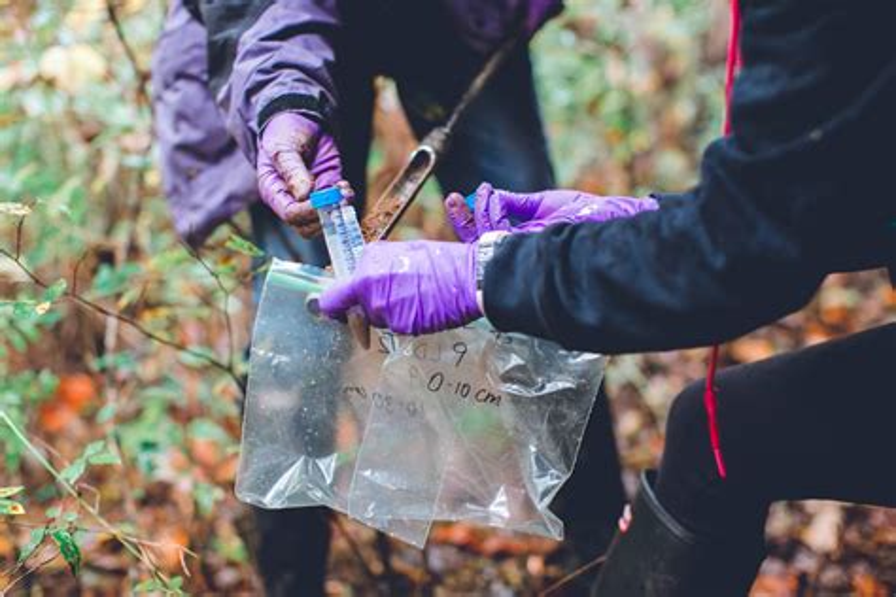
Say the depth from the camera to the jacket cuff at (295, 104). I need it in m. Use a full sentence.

The z-distance from the camera to the jacket cuff at (295, 104) is 1.29 metres.

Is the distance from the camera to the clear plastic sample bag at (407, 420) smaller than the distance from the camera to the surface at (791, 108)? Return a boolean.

False

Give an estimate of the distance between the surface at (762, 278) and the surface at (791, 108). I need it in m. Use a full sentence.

As the crow flies, the surface at (762, 278) to the surface at (791, 108) is 0.12 metres.

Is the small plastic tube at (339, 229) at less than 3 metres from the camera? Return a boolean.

True

